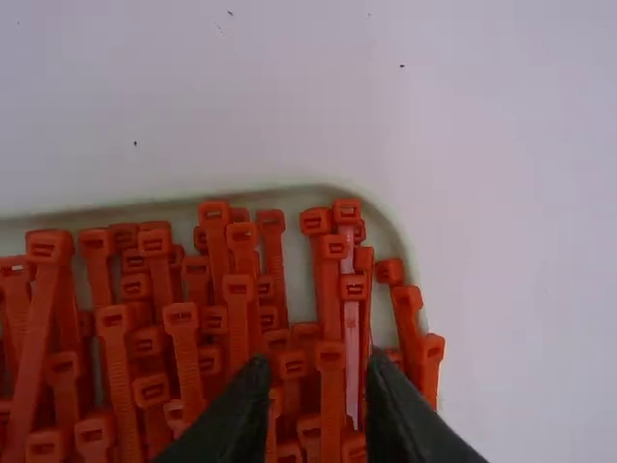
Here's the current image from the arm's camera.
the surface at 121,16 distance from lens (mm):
140
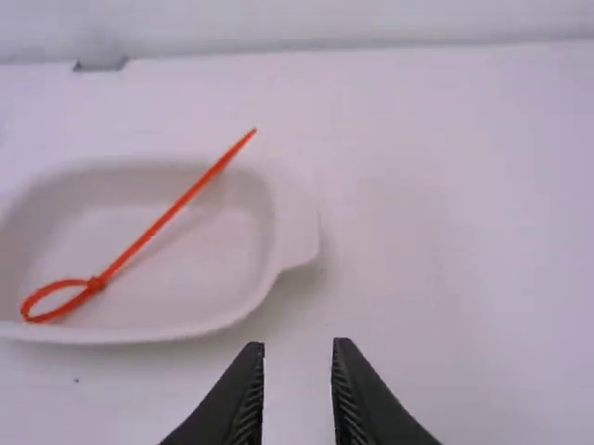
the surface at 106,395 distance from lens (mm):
201
